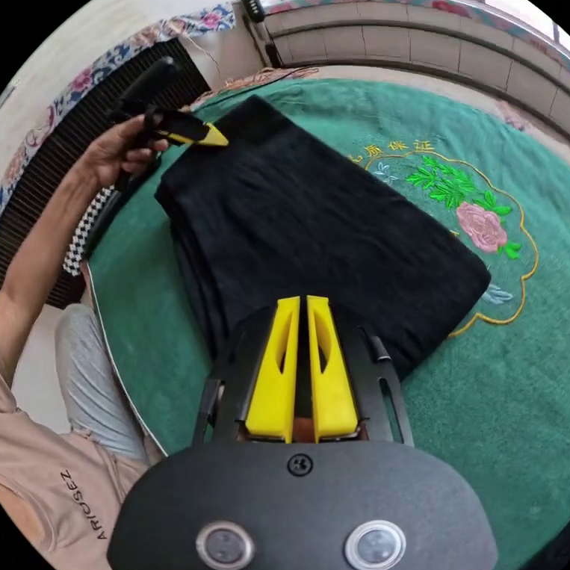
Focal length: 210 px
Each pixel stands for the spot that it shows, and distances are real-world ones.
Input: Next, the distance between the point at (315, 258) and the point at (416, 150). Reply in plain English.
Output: Between the point at (315, 258) and the point at (416, 150), the distance is 23.7 centimetres.
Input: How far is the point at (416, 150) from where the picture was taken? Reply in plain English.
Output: The point at (416, 150) sits 23.3 centimetres from the camera.
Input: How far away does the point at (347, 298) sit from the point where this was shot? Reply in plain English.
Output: By my estimate, the point at (347, 298) is 17.2 centimetres from the camera.
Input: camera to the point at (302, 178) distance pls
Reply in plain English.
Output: The distance from the camera to the point at (302, 178) is 21.6 centimetres.
